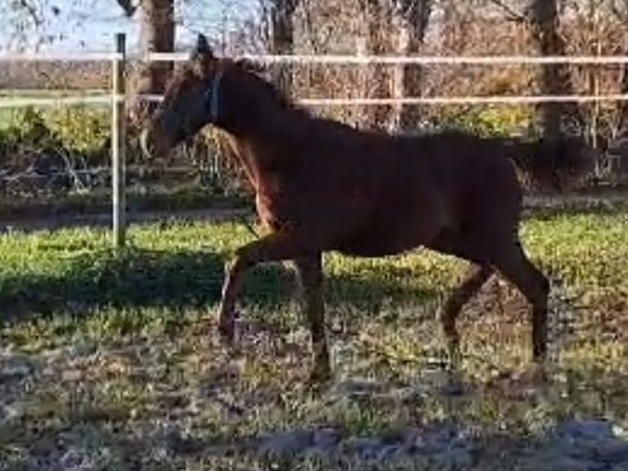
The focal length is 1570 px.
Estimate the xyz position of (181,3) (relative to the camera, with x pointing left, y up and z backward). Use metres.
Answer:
(1.45, 2.54, -17.18)

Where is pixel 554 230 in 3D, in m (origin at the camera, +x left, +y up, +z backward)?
(-1.93, 0.04, -12.56)

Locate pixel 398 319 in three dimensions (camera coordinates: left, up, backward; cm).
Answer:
(-47, -47, -872)

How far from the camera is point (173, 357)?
25.3 feet

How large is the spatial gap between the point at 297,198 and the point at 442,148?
88 cm

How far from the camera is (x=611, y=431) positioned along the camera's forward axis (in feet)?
19.1

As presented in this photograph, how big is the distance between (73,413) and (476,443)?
1.72 m

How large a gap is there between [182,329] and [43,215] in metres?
7.00

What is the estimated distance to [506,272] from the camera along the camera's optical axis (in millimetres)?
7440

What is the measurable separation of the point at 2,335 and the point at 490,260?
275 cm

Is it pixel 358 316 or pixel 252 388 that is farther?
pixel 358 316

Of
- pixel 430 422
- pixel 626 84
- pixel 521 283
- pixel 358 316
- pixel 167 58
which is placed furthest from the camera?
pixel 626 84

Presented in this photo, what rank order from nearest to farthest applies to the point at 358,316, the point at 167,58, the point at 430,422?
the point at 430,422
the point at 358,316
the point at 167,58

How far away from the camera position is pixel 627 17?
18.8 m

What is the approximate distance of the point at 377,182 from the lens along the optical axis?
274 inches

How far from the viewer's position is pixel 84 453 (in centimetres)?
567

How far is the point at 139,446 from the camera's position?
5.76 metres

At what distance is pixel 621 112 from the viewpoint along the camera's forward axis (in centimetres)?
1845

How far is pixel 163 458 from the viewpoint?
555 cm

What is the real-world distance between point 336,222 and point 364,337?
141 cm

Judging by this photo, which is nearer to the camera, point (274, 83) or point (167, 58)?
point (274, 83)

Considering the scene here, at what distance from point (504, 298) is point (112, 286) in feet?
7.79

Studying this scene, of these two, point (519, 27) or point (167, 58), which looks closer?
point (167, 58)
